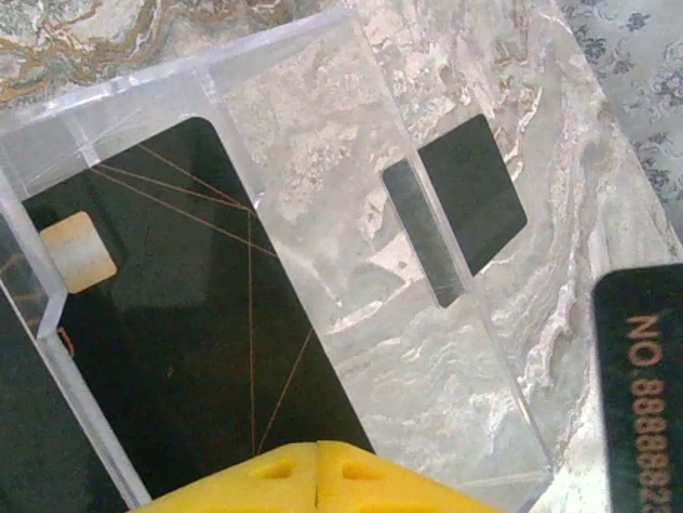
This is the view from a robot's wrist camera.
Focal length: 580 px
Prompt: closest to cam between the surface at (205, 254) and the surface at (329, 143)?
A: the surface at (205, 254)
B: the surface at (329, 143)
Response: A

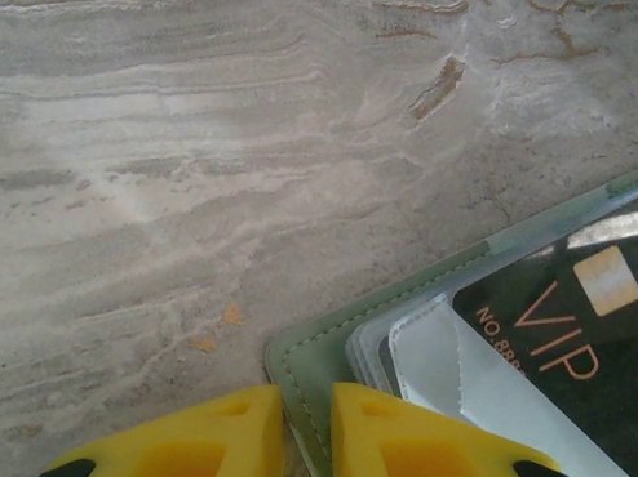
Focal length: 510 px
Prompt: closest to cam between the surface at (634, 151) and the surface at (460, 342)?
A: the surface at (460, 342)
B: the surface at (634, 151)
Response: A

